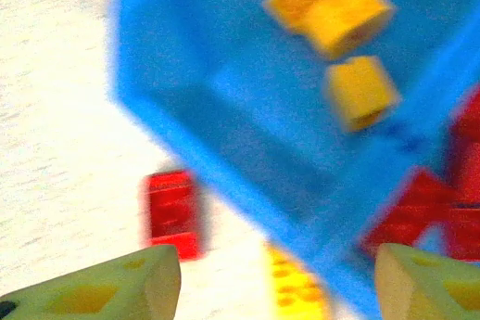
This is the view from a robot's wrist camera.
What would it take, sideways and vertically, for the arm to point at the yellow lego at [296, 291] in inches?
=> 0.5 inches to the right, 4.5 inches down
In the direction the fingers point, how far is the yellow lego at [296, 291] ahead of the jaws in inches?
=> 3.3 inches
